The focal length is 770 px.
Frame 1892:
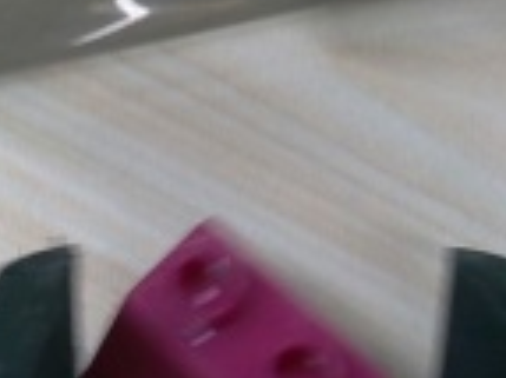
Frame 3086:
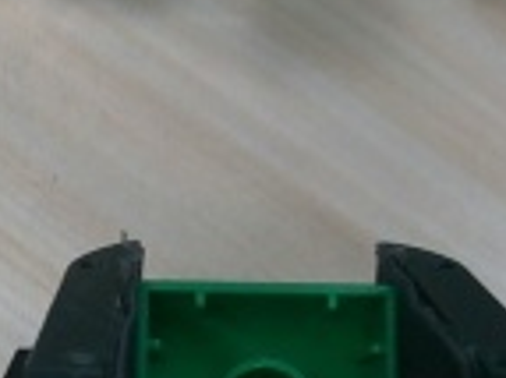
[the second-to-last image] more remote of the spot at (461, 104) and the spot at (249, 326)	The spot at (461, 104)
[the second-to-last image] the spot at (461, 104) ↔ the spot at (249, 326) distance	7.1 centimeters
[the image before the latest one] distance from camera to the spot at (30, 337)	7.4 centimeters
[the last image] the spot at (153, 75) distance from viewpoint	15.0 centimeters
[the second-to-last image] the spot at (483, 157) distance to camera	13.4 centimeters
